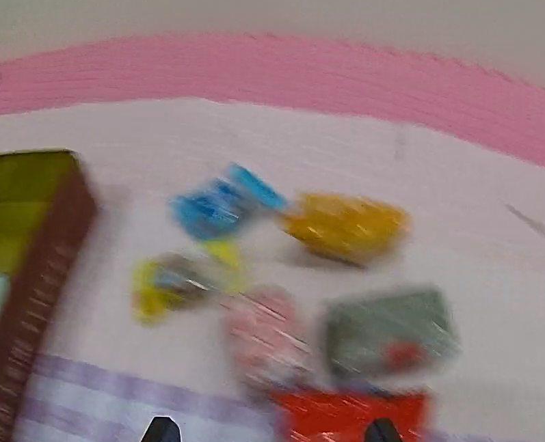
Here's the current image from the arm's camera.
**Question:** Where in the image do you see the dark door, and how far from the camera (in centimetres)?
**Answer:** I don't see any dark door in this image.

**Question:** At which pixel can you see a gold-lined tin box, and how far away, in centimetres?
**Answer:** (35,299), 19.5 cm

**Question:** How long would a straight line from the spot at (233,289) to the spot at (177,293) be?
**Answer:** About 3.0 cm.

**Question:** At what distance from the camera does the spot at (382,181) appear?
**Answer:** Its depth is about 28.2 cm.

